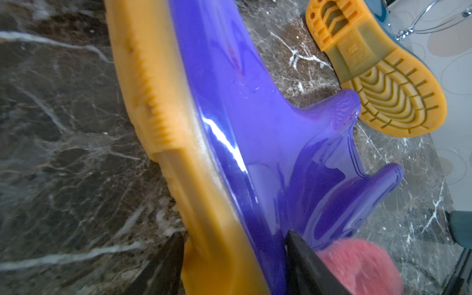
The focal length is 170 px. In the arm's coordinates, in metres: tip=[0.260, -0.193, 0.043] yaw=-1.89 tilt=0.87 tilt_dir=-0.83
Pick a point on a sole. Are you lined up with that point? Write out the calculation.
Sole: pixel (404, 109)
Where the gripper would land if it went straight down: (210, 229)
Gap right in the image ≈ 0.254 m
Gap up in the image ≈ 0.129 m
Image right, in the arm's axes = (cos(yaw), sin(yaw)) = (cos(-1.89), sin(-1.89)) = (-0.314, -0.949)
Image up, in the arm's axes = (-sin(yaw), cos(yaw)) = (0.949, -0.314)
Move = gap right * image right + gap up * image up = 0.254 * (-0.314, -0.949) + 0.129 * (0.949, -0.314) = (0.043, -0.282) m
Target = tip + move = (0.260, -0.193) + (0.043, -0.282) = (0.303, -0.475) m
Length of the move = sqrt(0.043^2 + (-0.282)^2) = 0.285 m
Lined up (within 0.02 m)? 0.285 >= 0.02, so no
